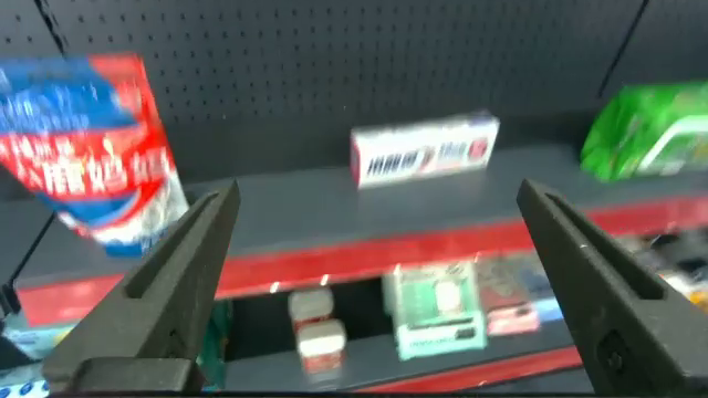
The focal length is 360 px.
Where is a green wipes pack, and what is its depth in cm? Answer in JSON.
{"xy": [647, 137], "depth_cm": 43.4}
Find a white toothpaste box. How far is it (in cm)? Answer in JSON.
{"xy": [402, 153], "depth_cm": 44.6}
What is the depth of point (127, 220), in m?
0.36
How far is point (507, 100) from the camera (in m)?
0.67
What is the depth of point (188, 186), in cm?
47.3
